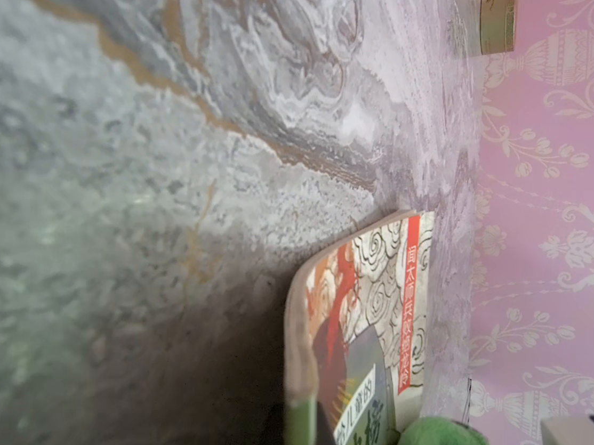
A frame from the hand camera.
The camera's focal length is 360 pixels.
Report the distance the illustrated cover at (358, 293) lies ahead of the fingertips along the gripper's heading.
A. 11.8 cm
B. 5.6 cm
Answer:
B. 5.6 cm
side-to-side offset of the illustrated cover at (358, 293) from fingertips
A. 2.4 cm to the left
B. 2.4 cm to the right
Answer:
B. 2.4 cm to the right
